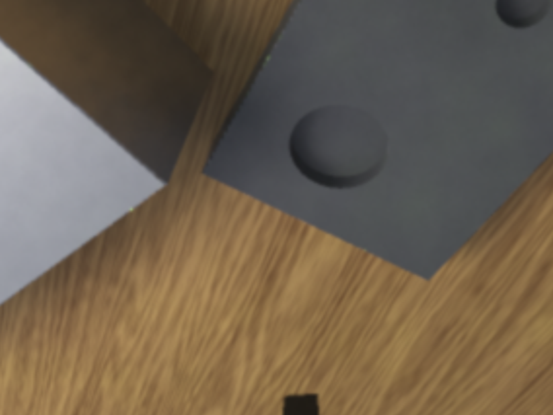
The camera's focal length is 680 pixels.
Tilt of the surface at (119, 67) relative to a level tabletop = 90°
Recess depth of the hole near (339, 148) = 0.7 centimetres
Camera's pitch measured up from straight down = 39°
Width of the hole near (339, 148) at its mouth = 3.2 centimetres
